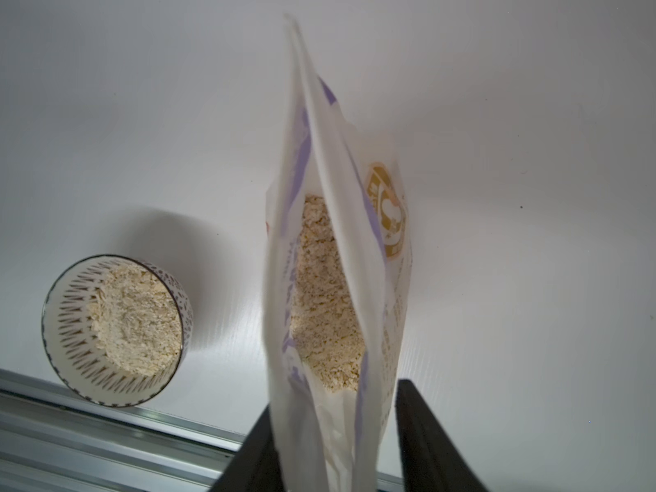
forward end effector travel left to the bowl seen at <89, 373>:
99 millimetres.
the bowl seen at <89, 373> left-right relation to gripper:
Left.
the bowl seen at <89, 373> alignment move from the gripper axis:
223 millimetres to the left, 110 millimetres down.
